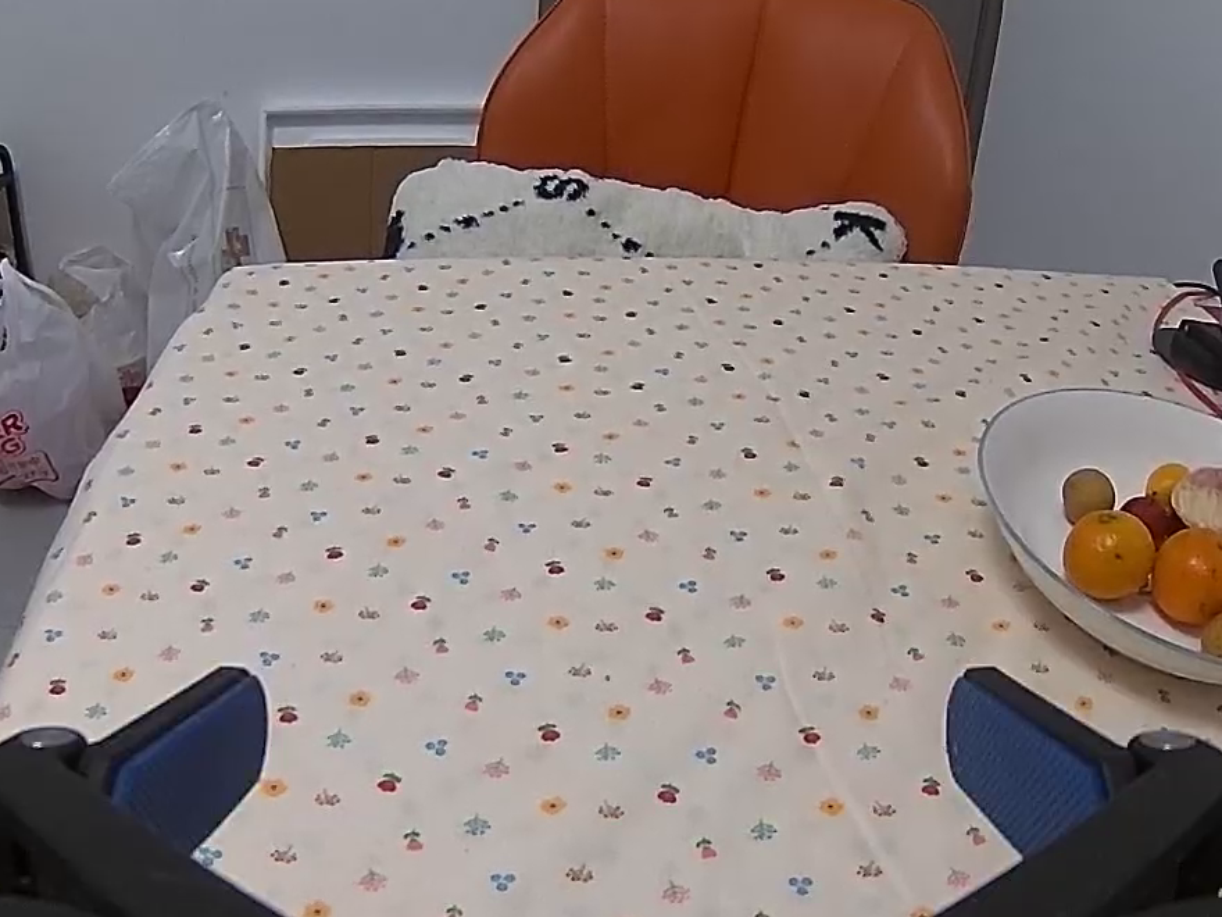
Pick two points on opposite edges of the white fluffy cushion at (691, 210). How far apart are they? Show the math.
Actual size ≈ 46.2 cm
Endpoints: (390, 210), (888, 211)
Size in the image = sqrt((888 - 390)^2 + (211 - 210)^2) = 498 px
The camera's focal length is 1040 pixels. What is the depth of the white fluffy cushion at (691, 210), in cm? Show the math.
Depth = focal length * actual size / size in the image = 1040 * 46.2 / 498 = 96.5 cm
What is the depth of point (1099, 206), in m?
1.564
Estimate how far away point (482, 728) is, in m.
0.336
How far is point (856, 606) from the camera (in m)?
0.400
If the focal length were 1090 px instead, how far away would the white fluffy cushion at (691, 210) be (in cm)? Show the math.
Depth = focal length * actual size / size in the image = 1090 * 46.2 / 498 = 101.1 cm
